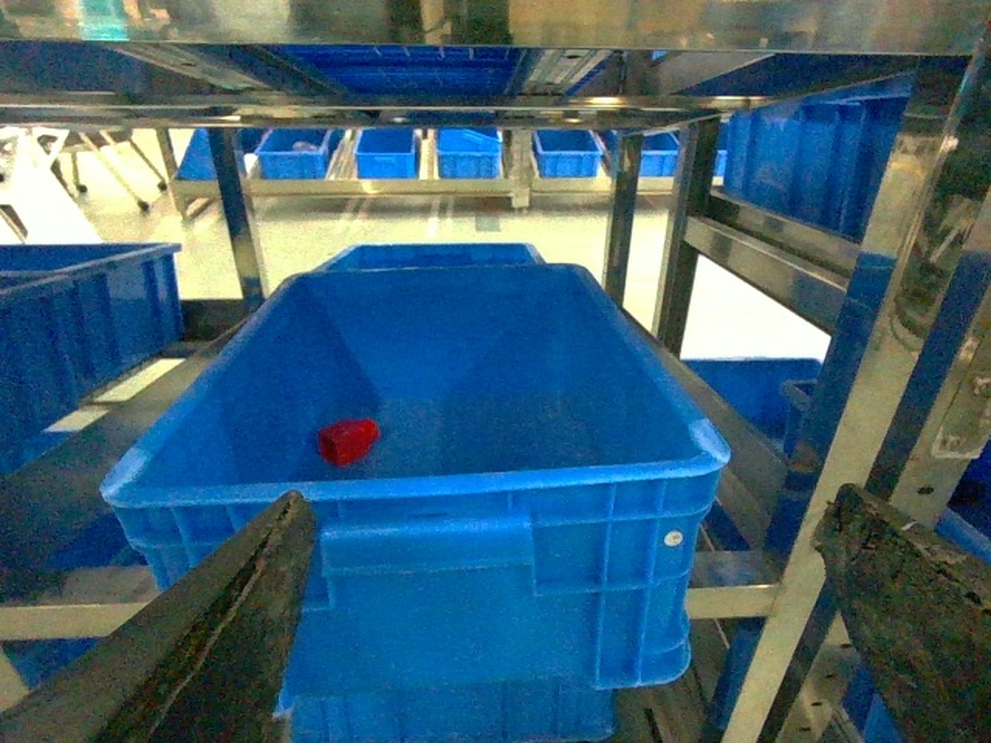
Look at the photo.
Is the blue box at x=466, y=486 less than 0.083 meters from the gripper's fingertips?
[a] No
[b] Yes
[a]
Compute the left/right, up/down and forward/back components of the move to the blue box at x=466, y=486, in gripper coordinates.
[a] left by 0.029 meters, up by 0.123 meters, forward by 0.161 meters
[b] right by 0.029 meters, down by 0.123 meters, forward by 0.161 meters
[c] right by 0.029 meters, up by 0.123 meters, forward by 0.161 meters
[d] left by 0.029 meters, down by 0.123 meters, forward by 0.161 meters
[d]
